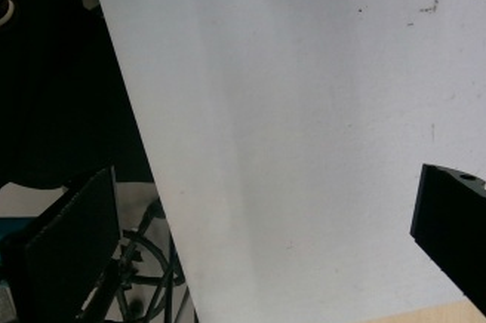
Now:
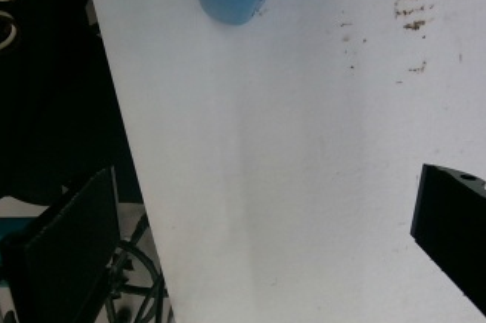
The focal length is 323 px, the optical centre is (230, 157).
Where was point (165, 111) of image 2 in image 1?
[167, 69]
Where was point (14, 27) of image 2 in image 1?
[11, 2]
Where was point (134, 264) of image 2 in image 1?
[142, 255]
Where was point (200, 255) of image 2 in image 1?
[212, 220]
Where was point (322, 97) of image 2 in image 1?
[330, 44]
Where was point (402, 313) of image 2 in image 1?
[423, 272]
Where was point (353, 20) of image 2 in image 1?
out of view
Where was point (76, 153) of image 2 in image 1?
[79, 130]
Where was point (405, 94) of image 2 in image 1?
[416, 37]
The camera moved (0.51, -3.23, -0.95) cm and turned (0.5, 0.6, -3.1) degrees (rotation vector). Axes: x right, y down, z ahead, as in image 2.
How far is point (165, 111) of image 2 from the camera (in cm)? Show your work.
Same point in image 1: (167, 69)
Lens distortion: small
Corrected for the turn = (167, 69) rotated by (-0.5, -0.6, 3.1) degrees = (168, 68)
Parallax in y = 68 - 111 = -43 px
Pixels from centre = 68 - 157 = -89 px
Depth = (focal length · move down - pixels from centre · move ahead) / parallax = (323 · (-3.23) - (-89) · (-0.95)) / (-43) = (-1043.29 - 84.55) / (-43) = -1127.84 / (-43) = 26.2 cm
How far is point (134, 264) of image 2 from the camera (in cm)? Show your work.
Same point in image 1: (142, 255)
Lens distortion: small
Corrected for the turn = (142, 255) rotated by (-0.5, -0.6, 3.1) degrees = (133, 253)
Parallax in y = 253 - 264 = -11 px
Pixels from centre = 253 - 157 = 96 px
Depth = (focal length · move down - pixels from centre · move ahead) / parallax = (323 · (-3.23) - 96 · (-0.95)) / (-11) = (-1043.29 - (-91.2)) / (-11) = -952.09 / (-11) = 86.6 cm
